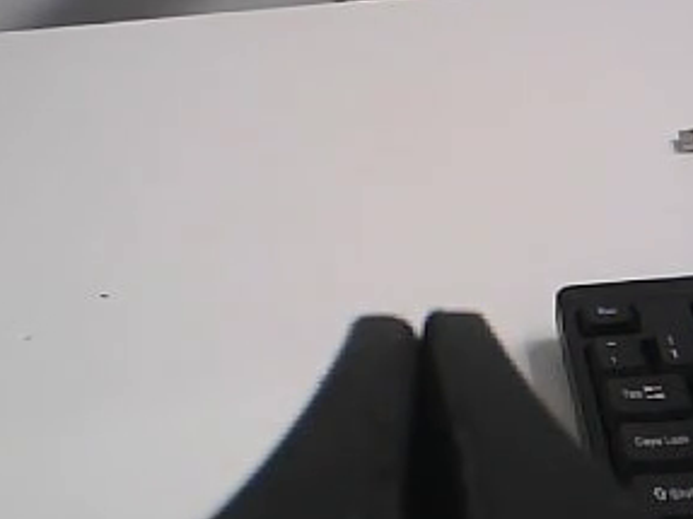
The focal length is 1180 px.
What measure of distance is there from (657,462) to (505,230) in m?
0.15

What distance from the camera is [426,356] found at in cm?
10.9

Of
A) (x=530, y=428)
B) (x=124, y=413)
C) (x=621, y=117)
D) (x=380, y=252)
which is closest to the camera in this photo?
(x=530, y=428)

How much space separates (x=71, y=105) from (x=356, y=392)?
0.48 m

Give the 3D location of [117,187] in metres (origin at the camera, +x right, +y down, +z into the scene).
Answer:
(-0.096, -0.031, 0.503)

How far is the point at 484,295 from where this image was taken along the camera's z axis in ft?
1.46

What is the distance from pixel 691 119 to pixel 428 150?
0.12m

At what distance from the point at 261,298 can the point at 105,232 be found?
0.08 meters

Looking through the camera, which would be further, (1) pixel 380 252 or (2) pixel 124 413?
(1) pixel 380 252

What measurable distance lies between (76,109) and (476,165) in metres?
0.19

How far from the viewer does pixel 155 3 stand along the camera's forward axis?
30.93 inches

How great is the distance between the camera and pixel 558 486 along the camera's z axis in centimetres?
8.6

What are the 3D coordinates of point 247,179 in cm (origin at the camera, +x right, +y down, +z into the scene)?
(-4.2, -3.4, 50.5)

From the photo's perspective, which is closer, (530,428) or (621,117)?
(530,428)

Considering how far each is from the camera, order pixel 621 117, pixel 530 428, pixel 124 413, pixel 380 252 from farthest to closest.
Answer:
pixel 621 117, pixel 380 252, pixel 124 413, pixel 530 428

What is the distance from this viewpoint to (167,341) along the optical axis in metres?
0.42

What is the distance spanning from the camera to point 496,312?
1.396ft

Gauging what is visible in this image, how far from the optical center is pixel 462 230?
0.47 m

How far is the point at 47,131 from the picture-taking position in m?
0.54

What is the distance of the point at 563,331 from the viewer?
0.38 meters

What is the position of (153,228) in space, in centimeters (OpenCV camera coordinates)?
(-7.7, -1.3, 47.9)

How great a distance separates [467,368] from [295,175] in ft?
1.33

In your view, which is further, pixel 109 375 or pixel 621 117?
pixel 621 117
